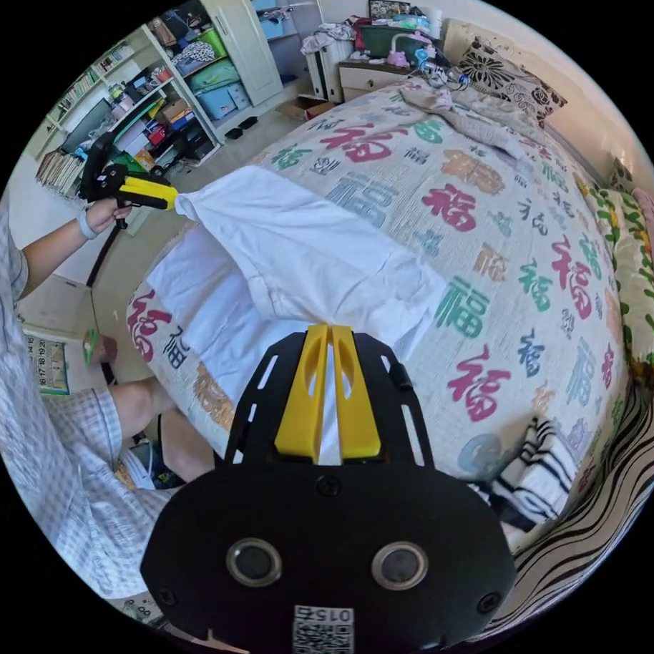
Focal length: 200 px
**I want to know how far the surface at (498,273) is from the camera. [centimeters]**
Approximately 30.3 cm.

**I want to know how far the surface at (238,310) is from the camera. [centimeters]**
Approximately 37.3 cm.

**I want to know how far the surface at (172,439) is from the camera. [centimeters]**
Approximately 62.0 cm.

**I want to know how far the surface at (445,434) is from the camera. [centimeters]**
Approximately 27.8 cm.

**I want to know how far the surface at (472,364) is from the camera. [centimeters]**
Approximately 29.0 cm.

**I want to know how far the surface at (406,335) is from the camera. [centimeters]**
Approximately 31.8 cm.

